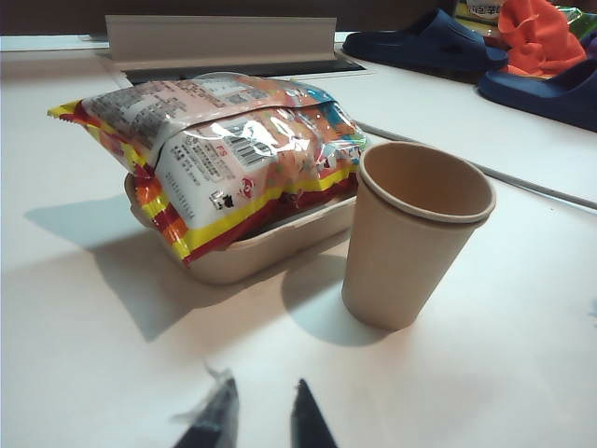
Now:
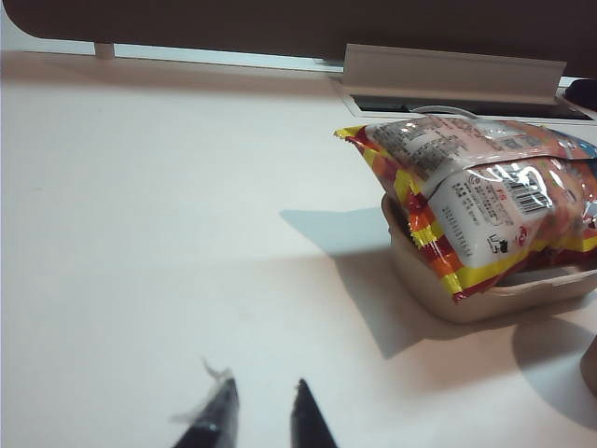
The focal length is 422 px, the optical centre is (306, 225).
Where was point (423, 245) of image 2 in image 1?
[153, 216]
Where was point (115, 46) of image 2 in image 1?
out of view
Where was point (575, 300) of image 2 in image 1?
[340, 234]
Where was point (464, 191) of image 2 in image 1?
[182, 154]
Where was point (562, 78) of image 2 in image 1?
[336, 34]
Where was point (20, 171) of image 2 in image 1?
out of view
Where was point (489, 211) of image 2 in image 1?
[209, 169]
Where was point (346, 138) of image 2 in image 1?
[61, 116]
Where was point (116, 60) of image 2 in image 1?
out of view
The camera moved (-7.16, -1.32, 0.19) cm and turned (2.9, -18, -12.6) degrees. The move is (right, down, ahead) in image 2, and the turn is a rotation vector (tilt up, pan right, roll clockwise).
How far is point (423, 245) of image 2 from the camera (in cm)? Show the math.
Match in image 1: (153, 216)
Lens distortion: small
Corrected for the turn = (153, 216) rotated by (-2.9, 18, 12.6) degrees = (294, 220)
Disparity in x = 294 - 423 = -129 px
Pixels from centre = 294 - 306 = -12 px
Depth = (focal length · move right - pixels from centre · move ahead) / disparity = (422 · (-7.16) - (-12) · 0.19) / (-129) = (-3021.52 - (-2.28)) / (-129) = -3019.24 / (-129) = 23.4 cm
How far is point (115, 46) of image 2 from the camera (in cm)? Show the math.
Match in image 1: out of view, so can't triangulate
Depth ≈ 57.1 cm
